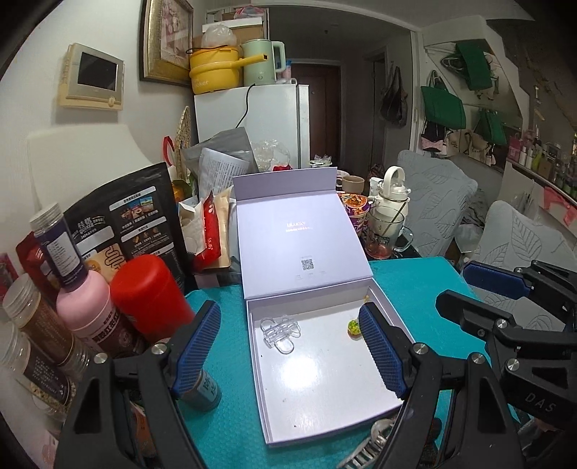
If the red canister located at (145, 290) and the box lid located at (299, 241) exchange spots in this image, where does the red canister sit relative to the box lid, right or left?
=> right
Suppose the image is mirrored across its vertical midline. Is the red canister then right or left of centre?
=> right
